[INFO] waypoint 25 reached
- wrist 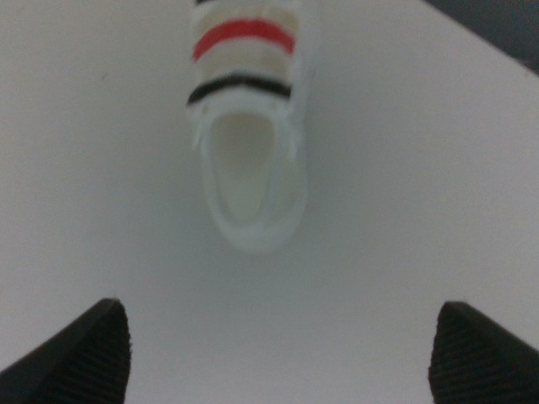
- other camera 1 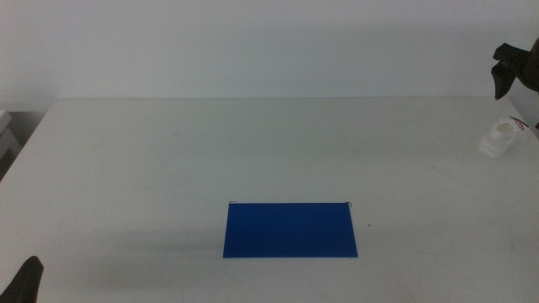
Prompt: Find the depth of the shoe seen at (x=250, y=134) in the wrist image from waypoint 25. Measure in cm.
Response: Approx. 24 centimetres.

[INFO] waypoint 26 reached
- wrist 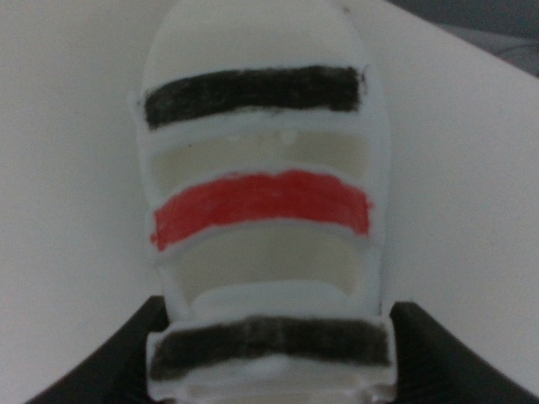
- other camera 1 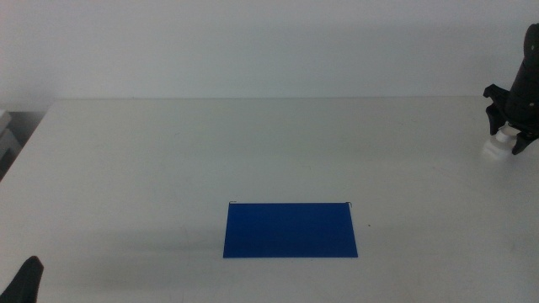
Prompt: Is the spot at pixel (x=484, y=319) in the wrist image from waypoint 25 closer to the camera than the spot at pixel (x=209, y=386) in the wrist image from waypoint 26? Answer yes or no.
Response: No.

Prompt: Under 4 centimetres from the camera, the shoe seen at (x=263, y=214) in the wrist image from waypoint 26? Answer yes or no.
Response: No.

